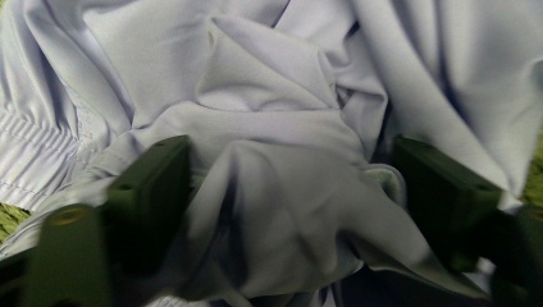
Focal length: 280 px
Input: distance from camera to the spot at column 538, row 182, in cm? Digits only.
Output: 11.9
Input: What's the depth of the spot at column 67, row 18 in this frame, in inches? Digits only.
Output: 3.2
